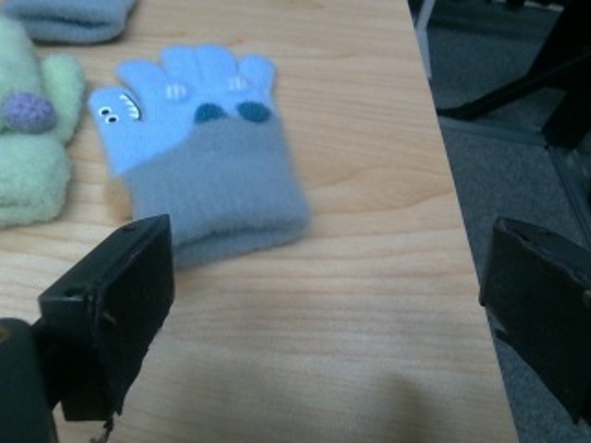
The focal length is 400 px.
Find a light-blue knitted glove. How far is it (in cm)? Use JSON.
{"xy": [189, 126], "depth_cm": 16.3}
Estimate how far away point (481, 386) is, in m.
0.12
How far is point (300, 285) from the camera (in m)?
0.13
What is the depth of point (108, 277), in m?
0.07
